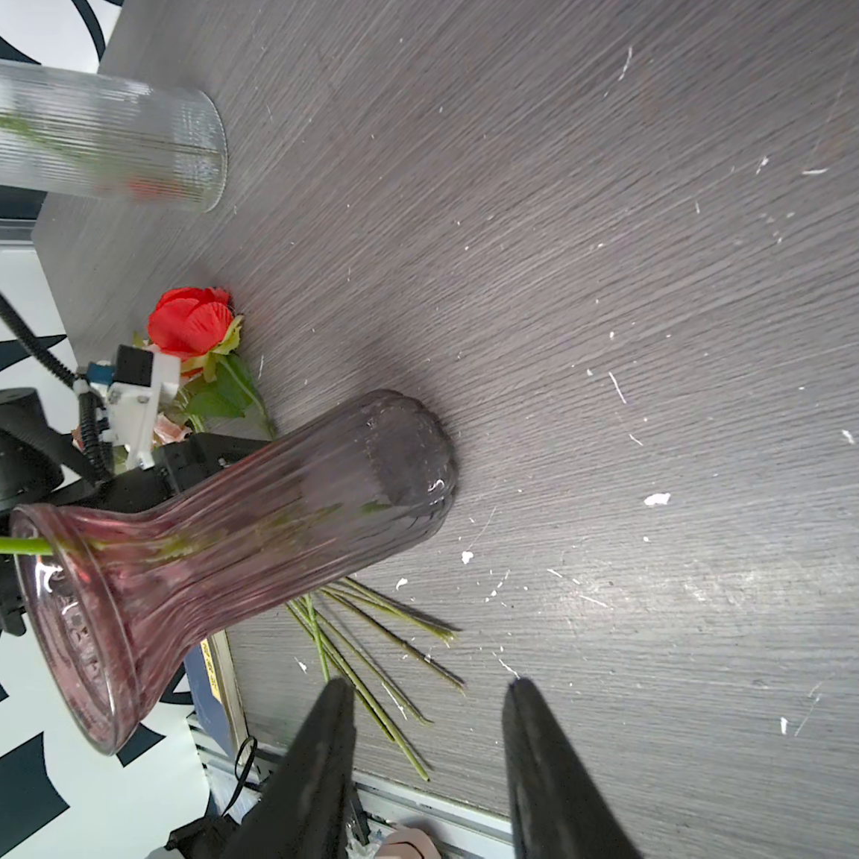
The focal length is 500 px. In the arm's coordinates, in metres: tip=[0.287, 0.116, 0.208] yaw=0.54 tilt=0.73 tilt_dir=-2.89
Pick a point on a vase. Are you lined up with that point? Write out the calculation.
Vase: pixel (341, 493)
Going straight down, the gripper lands at: (695, 438)
Gap right in the picture ≈ -0.144 m
Gap up in the picture ≈ -0.035 m
Picture right, in the arm's axes = (cos(yaw), sin(yaw)) = (cos(0.54), sin(0.54)) = (0.858, 0.514)
Picture up, in the arm's axes = (-sin(yaw), cos(yaw)) = (-0.514, 0.858)
Move = gap right × picture right + gap up × picture up = -0.144 × (0.858, 0.514) + (-0.035) × (-0.514, 0.858) = (-0.106, -0.104) m
Goal = tip + move = (0.287, 0.116) + (-0.106, -0.104) = (0.181, 0.012) m
Distance to move = √((-0.106)² + (-0.104)²) = 0.148 m
Lined up (within 0.02 m)? 0.148 ≥ 0.02, so no
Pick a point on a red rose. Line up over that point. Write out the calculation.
Red rose: pixel (192, 316)
Going straight down, the gripper lands at: (695, 438)
Gap right in the picture ≈ -0.394 m
Gap up in the picture ≈ 0.033 m
Picture right, in the arm's axes = (cos(yaw), sin(yaw)) = (cos(0.54), sin(0.54)) = (0.858, 0.514)
Picture up, in the arm's axes = (-sin(yaw), cos(yaw)) = (-0.514, 0.858)
Move = gap right × picture right + gap up × picture up = -0.394 × (0.858, 0.514) + 0.033 × (-0.514, 0.858) = (-0.355, -0.174) m
Goal = tip + move = (0.287, 0.116) + (-0.355, -0.174) = (-0.068, -0.058) m
Distance to move = √((-0.355)² + (-0.174)²) = 0.395 m
Lined up already (within 0.02 m)? 0.395 ≥ 0.02, so no
